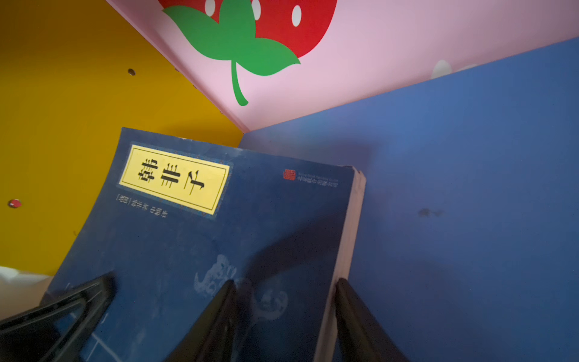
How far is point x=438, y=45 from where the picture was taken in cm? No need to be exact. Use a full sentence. Point x=438, y=45 appears at a camera distance of 20 cm.
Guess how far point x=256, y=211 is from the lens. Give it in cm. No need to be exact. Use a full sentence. From the lens, point x=256, y=211 is about 11 cm away.
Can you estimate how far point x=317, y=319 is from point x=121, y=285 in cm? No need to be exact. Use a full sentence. As the crow flies, point x=121, y=285 to point x=317, y=319 is 12 cm.
